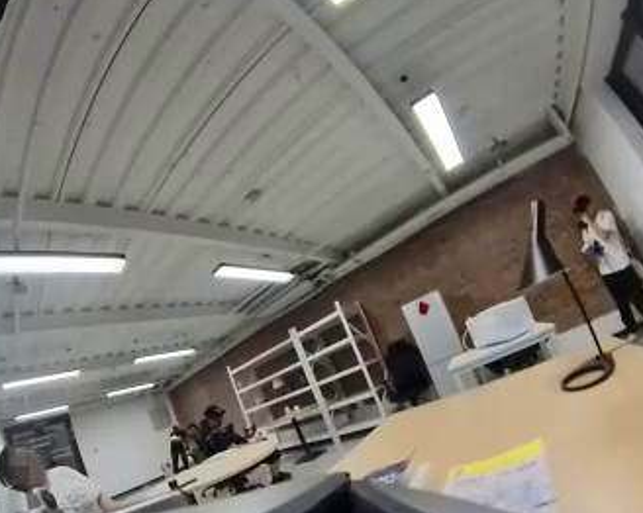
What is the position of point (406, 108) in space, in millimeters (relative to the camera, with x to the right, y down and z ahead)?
(732, -1354, 2575)

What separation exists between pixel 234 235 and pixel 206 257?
607 mm

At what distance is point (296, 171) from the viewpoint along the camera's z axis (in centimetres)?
288.1

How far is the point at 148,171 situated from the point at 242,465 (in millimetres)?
2187

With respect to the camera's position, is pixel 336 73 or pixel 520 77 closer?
pixel 336 73

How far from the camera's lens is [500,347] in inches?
70.19

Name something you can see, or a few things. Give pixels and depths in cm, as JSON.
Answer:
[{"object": "yellow book", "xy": [504, 474], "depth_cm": 33.3}]

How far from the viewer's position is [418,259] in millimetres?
4244

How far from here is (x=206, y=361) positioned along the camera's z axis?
506.3 centimetres

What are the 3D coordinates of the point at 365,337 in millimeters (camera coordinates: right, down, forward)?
(674, 1233, 4360)

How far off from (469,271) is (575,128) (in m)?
2.340

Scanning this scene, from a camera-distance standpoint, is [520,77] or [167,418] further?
[167,418]

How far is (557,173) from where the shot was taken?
3.272 meters

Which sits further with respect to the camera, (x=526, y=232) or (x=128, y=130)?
(x=526, y=232)

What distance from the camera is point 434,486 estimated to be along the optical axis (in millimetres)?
429

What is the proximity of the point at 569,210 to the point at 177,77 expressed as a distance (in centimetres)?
424.0

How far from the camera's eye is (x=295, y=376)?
15.360ft

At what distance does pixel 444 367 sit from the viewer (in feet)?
10.599
